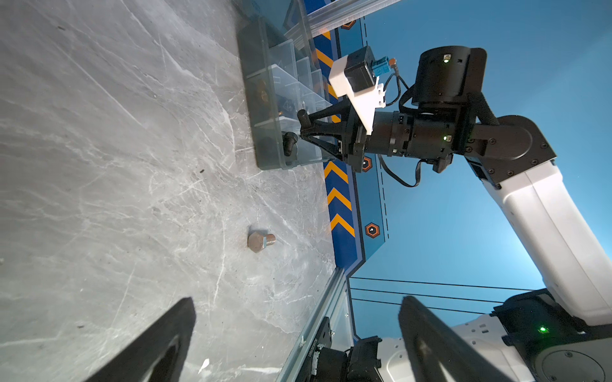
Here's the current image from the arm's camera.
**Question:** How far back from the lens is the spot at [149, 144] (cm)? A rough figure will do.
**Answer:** Roughly 19 cm

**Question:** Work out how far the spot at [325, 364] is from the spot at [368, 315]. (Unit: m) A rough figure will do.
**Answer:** Roughly 0.35 m

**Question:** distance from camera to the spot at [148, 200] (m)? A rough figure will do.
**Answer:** Roughly 0.18 m

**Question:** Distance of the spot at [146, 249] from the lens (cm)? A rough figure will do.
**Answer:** Roughly 18 cm

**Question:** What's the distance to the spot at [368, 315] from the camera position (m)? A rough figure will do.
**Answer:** Roughly 0.72 m

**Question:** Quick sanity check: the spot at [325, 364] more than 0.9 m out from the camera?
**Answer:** No

